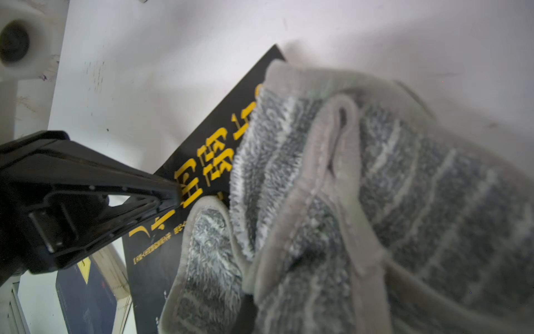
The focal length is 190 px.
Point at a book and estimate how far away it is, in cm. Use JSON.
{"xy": [199, 164], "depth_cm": 13.2}
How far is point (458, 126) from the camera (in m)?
0.07
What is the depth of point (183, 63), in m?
0.17
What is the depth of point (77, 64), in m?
0.34
